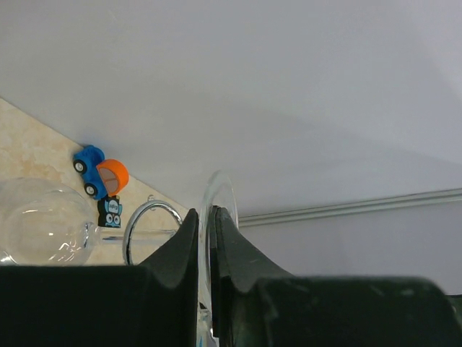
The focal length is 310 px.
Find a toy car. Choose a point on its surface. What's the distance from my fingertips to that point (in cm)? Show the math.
Where the fingertips would meet: pixel (209, 214), depth ~ 14.9 cm
Toy car: pixel (105, 175), depth ~ 57.1 cm
Ahead = object depth - fingertip depth = 57.1 - 14.9 = 42.2 cm
Right of the fingertips ~ -19.0 cm
Down from the fingertips ~ -1.6 cm
Total distance = sqrt(ahead**2 + right**2 + down**2) = sqrt(42.2**2 + (-19.0)**2 + (-1.6)**2) = 46.3 cm
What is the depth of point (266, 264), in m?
0.083
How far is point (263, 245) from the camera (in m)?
1.053
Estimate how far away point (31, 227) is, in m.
0.477
